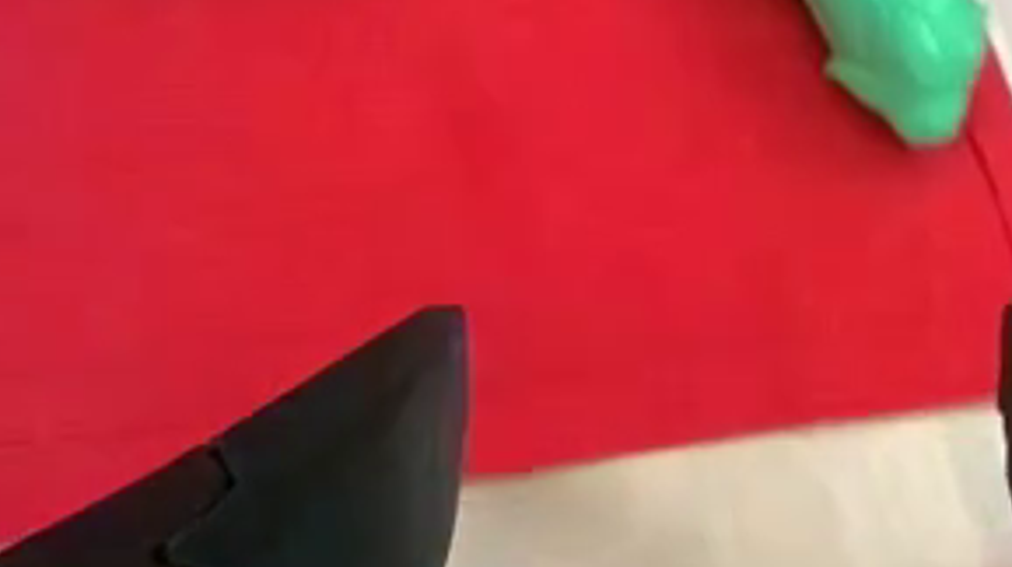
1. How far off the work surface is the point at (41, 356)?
0 millimetres
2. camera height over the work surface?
169 millimetres
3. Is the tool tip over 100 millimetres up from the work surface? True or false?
false
